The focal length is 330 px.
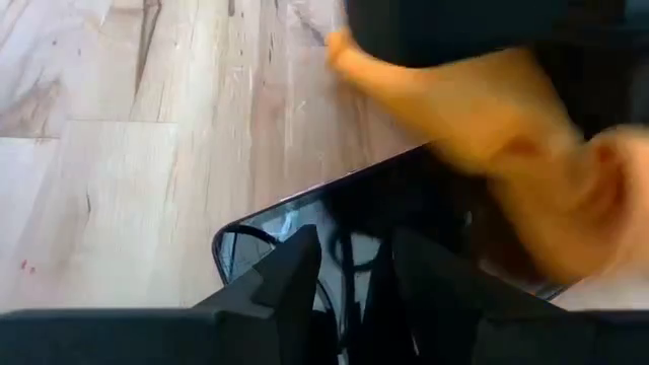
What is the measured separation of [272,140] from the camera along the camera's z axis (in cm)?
13.8

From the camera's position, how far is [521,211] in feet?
0.370

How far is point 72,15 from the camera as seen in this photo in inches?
6.20

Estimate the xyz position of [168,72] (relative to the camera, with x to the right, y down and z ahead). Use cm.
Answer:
(-7.1, -5.1, 14.6)

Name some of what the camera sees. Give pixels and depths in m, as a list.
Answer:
- black smartphone [294, 218]: 0.121 m

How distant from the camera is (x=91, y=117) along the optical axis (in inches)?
5.25

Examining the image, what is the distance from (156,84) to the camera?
143 millimetres

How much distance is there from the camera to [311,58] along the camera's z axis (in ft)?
0.510

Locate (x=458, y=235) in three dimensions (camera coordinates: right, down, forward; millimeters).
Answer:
(48, 18, 120)

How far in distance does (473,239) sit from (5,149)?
0.588 feet

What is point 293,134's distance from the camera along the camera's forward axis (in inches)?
5.51

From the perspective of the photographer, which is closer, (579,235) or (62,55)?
(579,235)

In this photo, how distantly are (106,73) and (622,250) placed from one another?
20.2 cm

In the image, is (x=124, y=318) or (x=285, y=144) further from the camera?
(x=285, y=144)

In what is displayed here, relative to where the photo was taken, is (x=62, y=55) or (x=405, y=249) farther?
(x=62, y=55)

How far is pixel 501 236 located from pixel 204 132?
0.403 feet

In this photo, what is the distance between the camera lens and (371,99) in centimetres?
14.7

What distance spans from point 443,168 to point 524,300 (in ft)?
0.251
